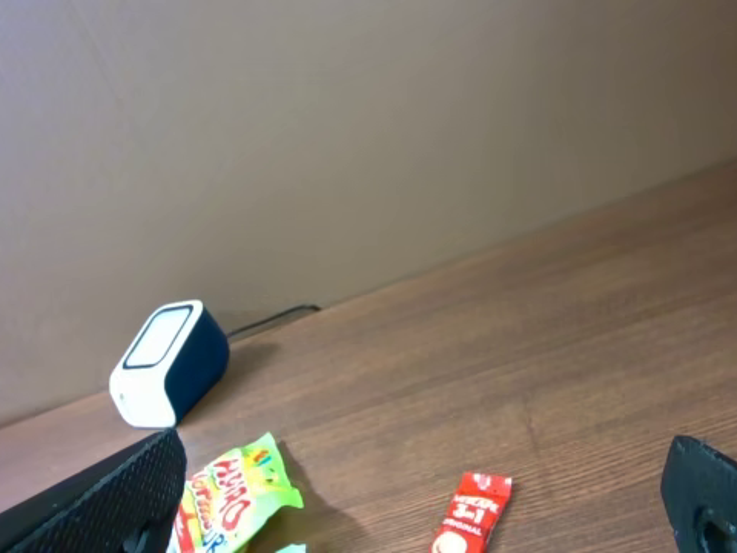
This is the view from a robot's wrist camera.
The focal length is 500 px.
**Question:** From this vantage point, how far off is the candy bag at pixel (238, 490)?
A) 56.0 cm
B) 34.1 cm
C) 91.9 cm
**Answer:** B

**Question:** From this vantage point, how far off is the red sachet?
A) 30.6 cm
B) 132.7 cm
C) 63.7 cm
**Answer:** A

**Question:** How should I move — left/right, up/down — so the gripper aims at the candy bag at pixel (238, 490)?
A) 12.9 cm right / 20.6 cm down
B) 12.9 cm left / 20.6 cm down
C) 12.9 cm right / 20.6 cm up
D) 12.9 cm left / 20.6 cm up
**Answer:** B

